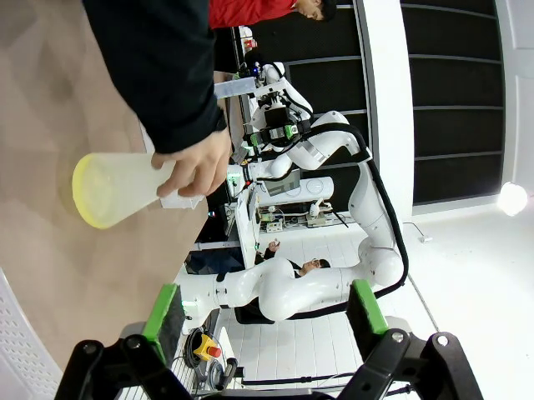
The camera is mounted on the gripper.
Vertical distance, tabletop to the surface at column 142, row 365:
23.5 cm
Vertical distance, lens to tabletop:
29.1 cm
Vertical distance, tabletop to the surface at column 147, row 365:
23.7 cm
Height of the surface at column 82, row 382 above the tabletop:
21.9 cm
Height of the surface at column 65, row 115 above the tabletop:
0.0 cm
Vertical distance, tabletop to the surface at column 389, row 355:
31.7 cm
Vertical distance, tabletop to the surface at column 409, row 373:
32.7 cm
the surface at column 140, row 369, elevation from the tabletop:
23.5 cm
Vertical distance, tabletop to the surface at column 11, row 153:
0.0 cm
